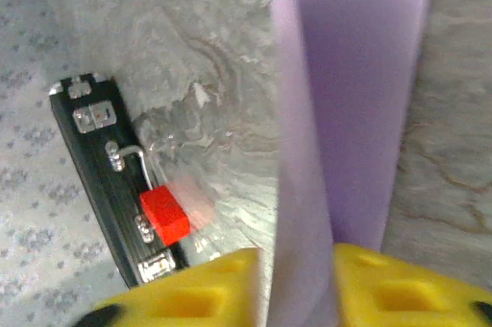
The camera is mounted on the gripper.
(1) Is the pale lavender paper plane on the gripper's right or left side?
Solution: right
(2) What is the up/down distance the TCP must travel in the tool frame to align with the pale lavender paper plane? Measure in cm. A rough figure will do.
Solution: 5 centimetres up
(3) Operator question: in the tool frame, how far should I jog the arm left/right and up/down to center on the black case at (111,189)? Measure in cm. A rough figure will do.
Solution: 21 centimetres to the left and 19 centimetres down
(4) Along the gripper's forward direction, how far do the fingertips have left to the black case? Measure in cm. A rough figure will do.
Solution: 29 centimetres
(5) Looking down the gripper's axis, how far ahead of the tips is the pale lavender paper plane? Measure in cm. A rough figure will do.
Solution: 5 centimetres
